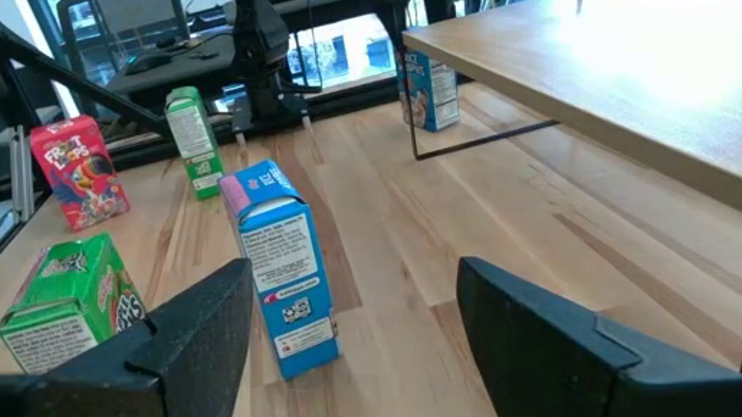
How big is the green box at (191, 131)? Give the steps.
Physical size ≈ 13.4 cm
Opposite edges: (178, 90), (213, 195)
Apparent size = √((213 − 178)² + (195 − 90)²) = 111 px
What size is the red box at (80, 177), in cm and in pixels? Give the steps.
Physical size ≈ 13.1 cm
Opposite edges: (58, 122), (99, 222)
Apparent size = √((99 − 58)² + (222 − 122)²) = 108 px
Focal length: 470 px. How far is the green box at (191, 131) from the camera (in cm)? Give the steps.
Distance from the camera = focal length × physical size ÷ apparent size = 470 × 13.4 ÷ 111 = 56.7 cm
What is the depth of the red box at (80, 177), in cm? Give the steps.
Distance from the camera = focal length × physical size ÷ apparent size = 470 × 13.1 ÷ 108 = 57.0 cm
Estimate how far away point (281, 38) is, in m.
0.691
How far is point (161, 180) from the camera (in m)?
0.679
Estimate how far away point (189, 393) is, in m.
0.068
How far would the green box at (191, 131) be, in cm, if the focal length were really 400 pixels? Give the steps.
Distance from the camera = focal length × physical size ÷ apparent size = 400 × 13.4 ÷ 111 = 48.3 cm
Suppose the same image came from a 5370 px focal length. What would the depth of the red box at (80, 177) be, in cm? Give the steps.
Distance from the camera = focal length × physical size ÷ apparent size = 5370 × 13.1 ÷ 108 = 651.4 cm
